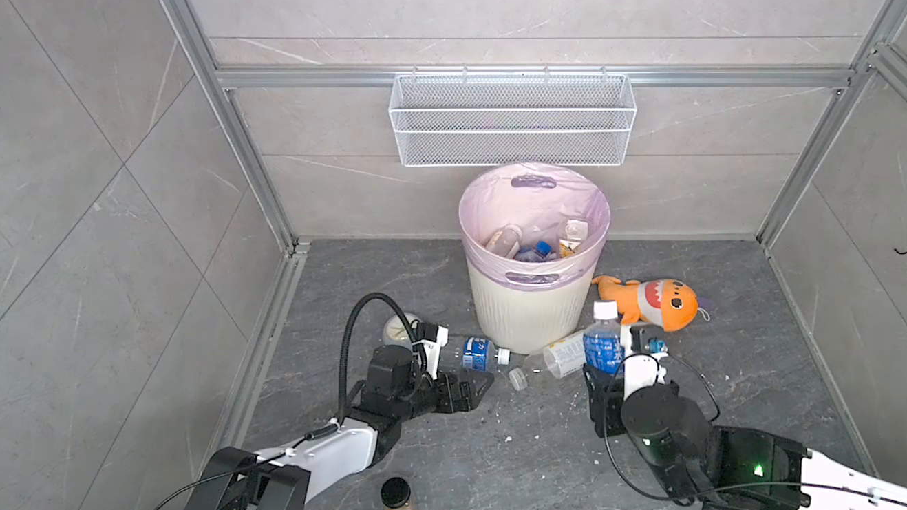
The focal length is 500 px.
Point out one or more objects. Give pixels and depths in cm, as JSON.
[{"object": "brown jar black lid", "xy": [395, 492], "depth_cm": 76.6}]
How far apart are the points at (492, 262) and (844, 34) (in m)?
0.748
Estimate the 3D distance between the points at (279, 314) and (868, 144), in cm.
123.9
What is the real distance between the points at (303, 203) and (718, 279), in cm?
97.9
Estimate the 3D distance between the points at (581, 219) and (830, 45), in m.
0.544
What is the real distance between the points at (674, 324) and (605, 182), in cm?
34.9
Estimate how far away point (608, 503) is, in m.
0.845
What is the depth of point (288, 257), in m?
1.258
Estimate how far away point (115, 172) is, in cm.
72.6
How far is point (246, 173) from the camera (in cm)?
106.7
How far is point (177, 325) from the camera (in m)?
0.863
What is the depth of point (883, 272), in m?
0.922
